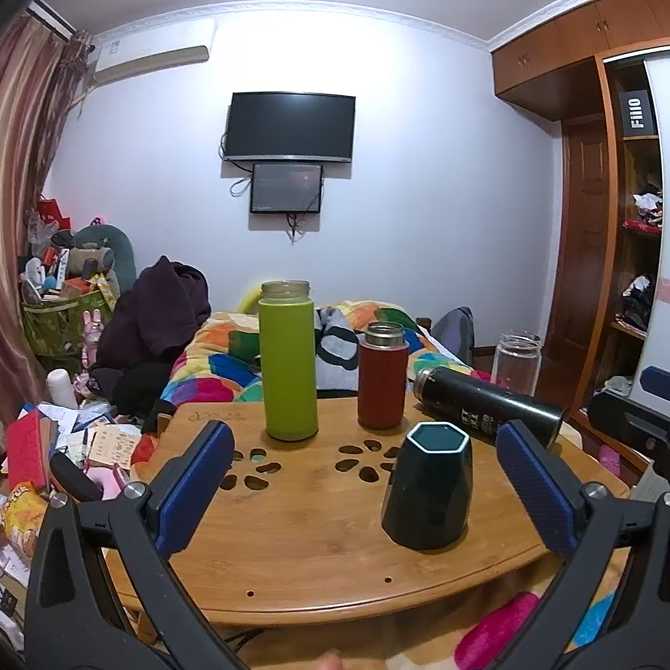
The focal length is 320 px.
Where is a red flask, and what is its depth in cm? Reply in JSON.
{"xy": [383, 375], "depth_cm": 37.5}
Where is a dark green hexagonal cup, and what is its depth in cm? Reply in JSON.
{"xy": [426, 488], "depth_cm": 20.0}
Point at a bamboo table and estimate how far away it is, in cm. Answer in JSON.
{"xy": [315, 557], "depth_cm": 19.8}
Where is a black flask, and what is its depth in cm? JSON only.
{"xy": [490, 407], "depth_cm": 35.8}
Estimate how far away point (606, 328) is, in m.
1.297
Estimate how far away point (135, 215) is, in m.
1.454
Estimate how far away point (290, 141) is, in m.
1.548
